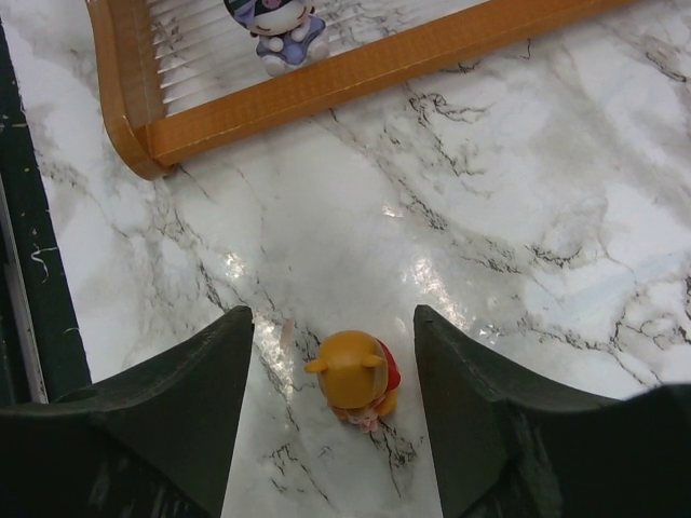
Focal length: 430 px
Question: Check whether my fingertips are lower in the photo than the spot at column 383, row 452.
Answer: No.

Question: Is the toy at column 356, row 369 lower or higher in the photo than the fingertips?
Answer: The toy at column 356, row 369 is lower in the photo.

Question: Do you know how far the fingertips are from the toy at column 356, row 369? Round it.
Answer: The gap is 0.03 m.

